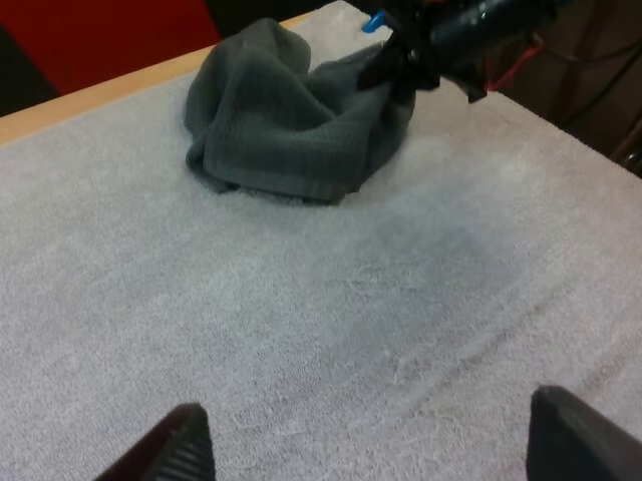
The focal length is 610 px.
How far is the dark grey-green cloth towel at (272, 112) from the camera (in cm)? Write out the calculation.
Physical size ~ 22.1 cm
Opposite edges: (188, 91), (400, 144)
Apparent size = sqrt((400 - 188)**2 + (144 - 91)**2) = 219 px
Distance = focal length * physical size / apparent size = 610 * 22.1 / 219 = 61.6 cm
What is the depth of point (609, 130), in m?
1.381
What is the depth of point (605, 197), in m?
0.634
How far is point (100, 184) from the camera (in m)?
0.552
